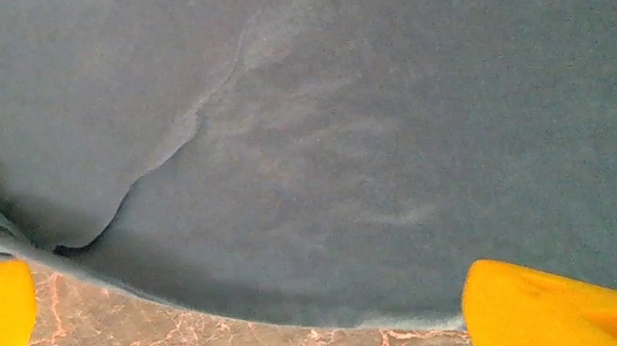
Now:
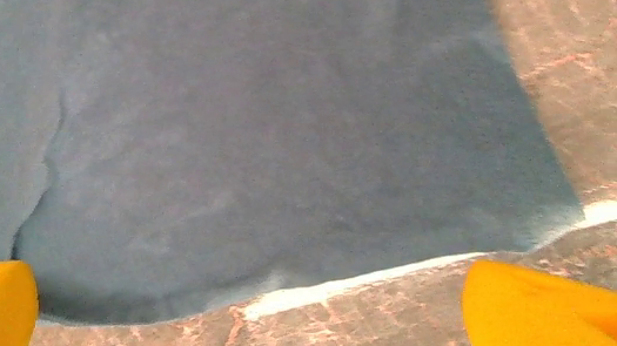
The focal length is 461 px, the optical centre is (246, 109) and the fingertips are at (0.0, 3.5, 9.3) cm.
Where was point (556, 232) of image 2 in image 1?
out of view
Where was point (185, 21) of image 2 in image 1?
out of view
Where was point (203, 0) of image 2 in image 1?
out of view
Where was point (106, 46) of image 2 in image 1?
out of view
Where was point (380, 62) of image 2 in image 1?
out of view
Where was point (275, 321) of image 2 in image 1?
out of view
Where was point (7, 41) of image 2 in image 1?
out of view
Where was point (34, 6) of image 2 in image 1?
out of view
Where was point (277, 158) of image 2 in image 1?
[518, 188]
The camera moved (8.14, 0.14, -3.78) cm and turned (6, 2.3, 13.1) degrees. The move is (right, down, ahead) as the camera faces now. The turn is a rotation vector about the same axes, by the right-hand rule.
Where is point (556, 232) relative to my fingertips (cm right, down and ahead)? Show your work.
In image 1: out of view, so can't triangulate
Depth by eye ≈ 16.1 cm
Right of the camera ≈ 11.0 cm
Down from the camera ≈ 4.3 cm
From the fingertips = (right, down, depth) - fingertips = (11.0, 4.3, 16.1) - (0.0, 3.5, 9.3) = (11.0, 0.8, 6.8) cm
Is that point where the fingertips would close? no
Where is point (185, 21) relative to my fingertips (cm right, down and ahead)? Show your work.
In image 1: out of view, so can't triangulate
Depth by eye ≈ 20.3 cm
Right of the camera = (x - centre x) × depth / focal length = (185 - 246) × 20.3 / 461 = -2.7 cm
Down from the camera = (y - centre y) × depth / focal length = (21 - 109) × 20.3 / 461 = -3.9 cm
From the fingertips = (right, down, depth) - fingertips = (-2.7, -3.9, 20.3) - (0.0, 3.5, 9.3) = (-2.7, -7.4, 11.0) cm
Is that point where the fingertips would close? no
